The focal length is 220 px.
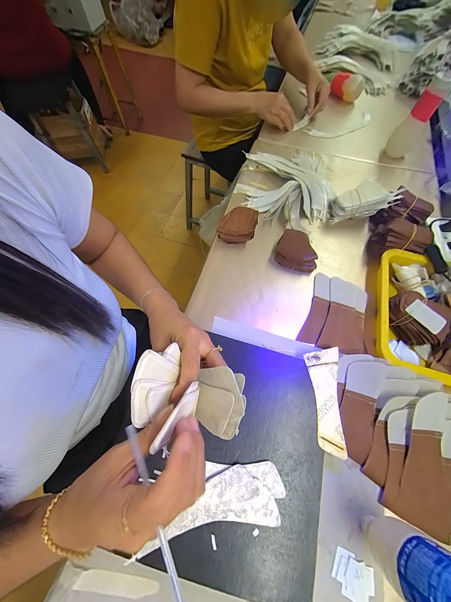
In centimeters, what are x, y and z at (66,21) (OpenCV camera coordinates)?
(-94.3, -165.2, 127.5)

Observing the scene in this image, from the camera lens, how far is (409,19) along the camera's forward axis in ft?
2.989

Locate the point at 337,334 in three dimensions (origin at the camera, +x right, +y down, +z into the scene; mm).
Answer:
(216, 65, 415)

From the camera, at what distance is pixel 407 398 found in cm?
33.9

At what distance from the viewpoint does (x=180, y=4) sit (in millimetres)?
571

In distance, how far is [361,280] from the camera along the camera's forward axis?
1.545ft

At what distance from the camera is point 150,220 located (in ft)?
4.896

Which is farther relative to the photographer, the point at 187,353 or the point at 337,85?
the point at 337,85

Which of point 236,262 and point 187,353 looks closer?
point 187,353

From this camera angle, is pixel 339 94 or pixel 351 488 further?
pixel 339 94

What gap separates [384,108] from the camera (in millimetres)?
770

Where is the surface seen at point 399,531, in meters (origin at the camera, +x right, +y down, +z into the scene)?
(0.203, 0.269, 0.251)

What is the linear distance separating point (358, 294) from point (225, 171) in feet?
2.565

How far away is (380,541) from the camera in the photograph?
25.7 centimetres

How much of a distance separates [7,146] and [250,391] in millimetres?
387

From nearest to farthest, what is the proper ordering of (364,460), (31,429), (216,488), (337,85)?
(31,429)
(216,488)
(364,460)
(337,85)

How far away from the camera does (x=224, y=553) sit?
27.4 centimetres

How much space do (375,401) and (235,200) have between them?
539mm

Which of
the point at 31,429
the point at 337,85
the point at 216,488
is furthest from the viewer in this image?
the point at 337,85

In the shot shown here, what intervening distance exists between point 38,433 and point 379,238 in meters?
0.636

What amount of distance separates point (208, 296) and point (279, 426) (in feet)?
0.851

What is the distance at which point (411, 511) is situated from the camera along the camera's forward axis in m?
0.305

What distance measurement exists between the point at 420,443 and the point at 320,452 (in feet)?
0.519
